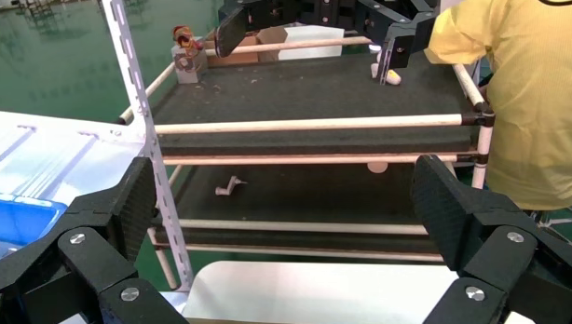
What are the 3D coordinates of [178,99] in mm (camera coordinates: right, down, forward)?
(-392, -228, 1441)

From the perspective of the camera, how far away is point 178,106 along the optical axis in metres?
1.385

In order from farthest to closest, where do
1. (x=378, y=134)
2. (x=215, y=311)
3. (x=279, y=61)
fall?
(x=279, y=61) → (x=378, y=134) → (x=215, y=311)

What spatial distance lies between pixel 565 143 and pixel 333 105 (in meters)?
0.709

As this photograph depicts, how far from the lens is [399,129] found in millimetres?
1121

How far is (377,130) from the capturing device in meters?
1.129

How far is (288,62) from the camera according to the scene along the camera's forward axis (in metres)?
1.663

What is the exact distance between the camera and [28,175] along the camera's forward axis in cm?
57.3

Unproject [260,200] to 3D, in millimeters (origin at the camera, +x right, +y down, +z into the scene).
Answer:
(-89, 130, 1374)

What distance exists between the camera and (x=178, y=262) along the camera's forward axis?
75.9 cm

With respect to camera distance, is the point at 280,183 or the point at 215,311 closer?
the point at 215,311

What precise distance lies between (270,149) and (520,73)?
0.766 meters

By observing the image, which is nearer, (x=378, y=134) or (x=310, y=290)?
(x=310, y=290)

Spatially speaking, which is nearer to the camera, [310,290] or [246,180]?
[310,290]

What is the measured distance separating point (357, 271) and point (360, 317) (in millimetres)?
91

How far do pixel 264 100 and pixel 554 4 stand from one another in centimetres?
83.5

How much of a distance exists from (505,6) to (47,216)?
125.3 centimetres

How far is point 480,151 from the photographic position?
3.538ft

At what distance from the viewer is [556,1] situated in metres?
1.086

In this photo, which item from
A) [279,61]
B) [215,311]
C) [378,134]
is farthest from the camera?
[279,61]

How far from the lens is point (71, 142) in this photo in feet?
2.092

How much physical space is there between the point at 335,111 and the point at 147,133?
0.718 metres

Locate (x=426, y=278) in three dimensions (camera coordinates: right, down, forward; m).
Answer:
(0.254, 0.213, 0.765)
